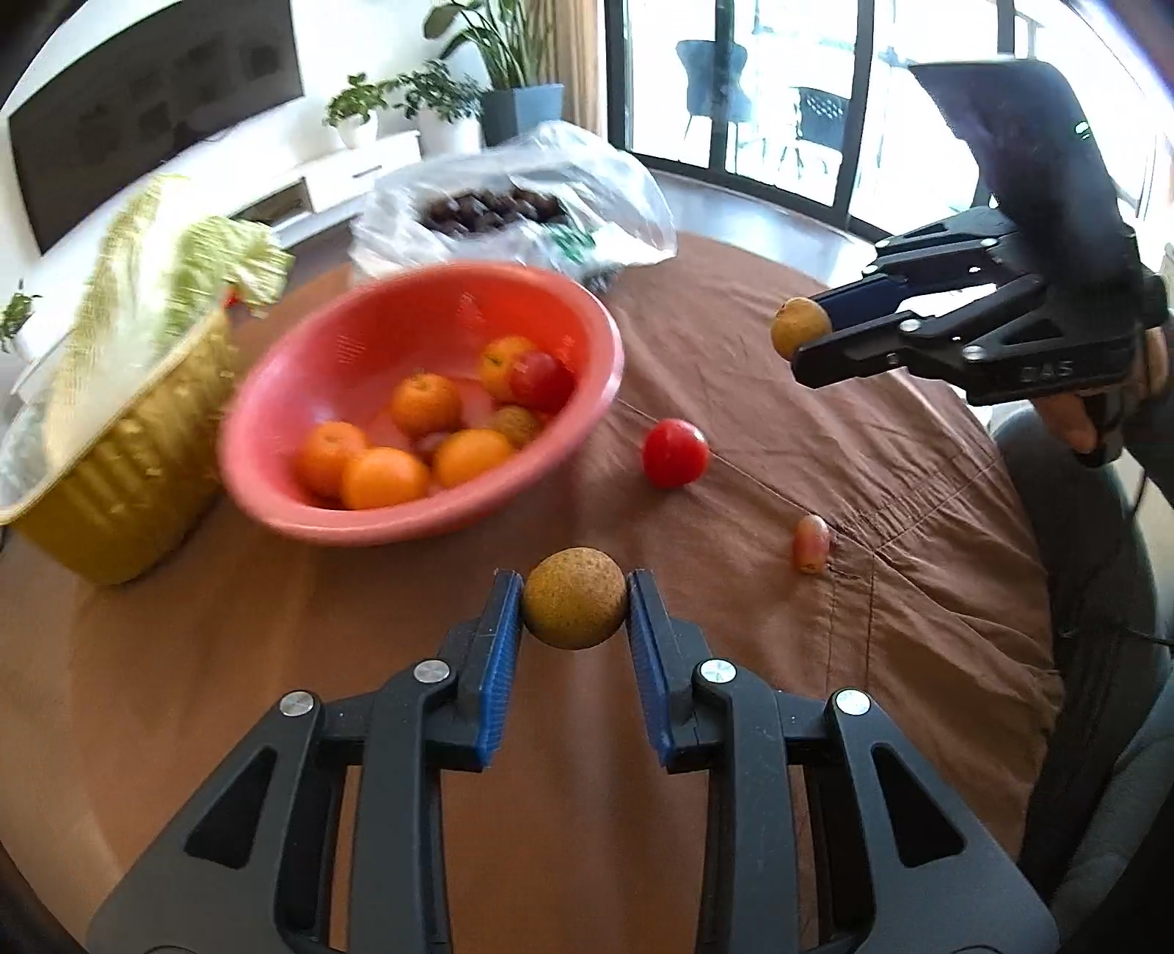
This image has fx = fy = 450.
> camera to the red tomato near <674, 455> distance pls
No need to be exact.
Relative to the camera, the red tomato near <674, 455> sits at a depth of 19 centimeters.
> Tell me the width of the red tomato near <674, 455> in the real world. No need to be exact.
For the red tomato near <674, 455>, the width is 3 centimeters.
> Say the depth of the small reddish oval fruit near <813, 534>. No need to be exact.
The small reddish oval fruit near <813, 534> lies at roughly 17 centimeters from the camera.
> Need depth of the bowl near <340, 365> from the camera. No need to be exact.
The camera's distance to the bowl near <340, 365> comes out to 24 centimeters.
